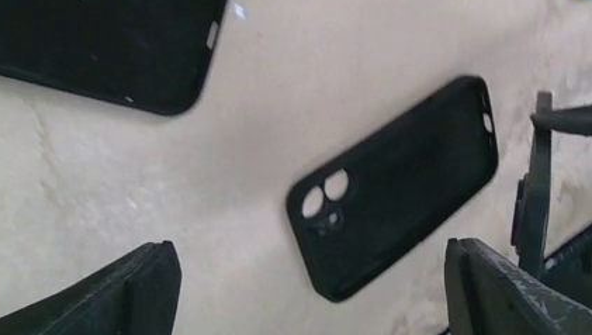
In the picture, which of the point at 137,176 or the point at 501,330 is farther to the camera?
the point at 137,176

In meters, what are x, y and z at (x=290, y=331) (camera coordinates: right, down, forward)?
(-0.002, 0.086, 0.322)

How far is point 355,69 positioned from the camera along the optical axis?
30.9cm

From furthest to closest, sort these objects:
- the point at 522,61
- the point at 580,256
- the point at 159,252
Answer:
the point at 580,256, the point at 522,61, the point at 159,252

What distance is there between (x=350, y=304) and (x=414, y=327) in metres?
0.063

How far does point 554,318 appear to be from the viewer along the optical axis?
90 millimetres

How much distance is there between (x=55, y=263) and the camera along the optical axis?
0.799ft

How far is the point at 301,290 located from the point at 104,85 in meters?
0.149

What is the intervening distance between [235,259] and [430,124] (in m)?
0.139

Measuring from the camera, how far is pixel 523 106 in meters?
0.402

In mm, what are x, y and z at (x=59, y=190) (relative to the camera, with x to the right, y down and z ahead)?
(-89, 9, 238)

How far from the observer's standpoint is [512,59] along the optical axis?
1.259ft

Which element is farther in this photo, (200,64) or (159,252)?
(200,64)

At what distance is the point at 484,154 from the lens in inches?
15.11

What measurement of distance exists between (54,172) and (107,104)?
0.032 m

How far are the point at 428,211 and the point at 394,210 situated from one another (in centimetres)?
3.1

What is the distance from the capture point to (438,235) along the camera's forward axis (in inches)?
14.84

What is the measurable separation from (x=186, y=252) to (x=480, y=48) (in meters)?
0.215

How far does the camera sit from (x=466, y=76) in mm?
358

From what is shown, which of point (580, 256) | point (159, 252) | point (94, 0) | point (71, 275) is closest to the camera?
point (159, 252)

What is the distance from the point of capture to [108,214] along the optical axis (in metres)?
0.252

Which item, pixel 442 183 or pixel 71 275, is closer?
pixel 71 275

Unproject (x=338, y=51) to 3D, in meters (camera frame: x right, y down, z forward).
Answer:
(0.022, -0.058, 0.300)
